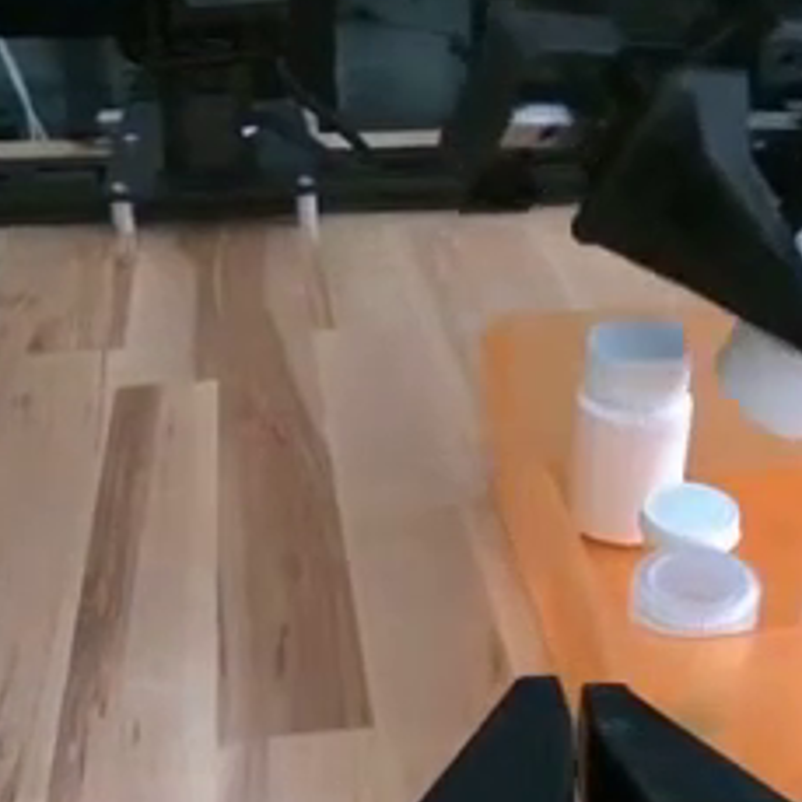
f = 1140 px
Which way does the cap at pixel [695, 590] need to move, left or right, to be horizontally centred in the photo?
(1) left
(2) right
1

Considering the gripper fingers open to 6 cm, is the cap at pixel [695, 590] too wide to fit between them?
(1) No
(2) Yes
1

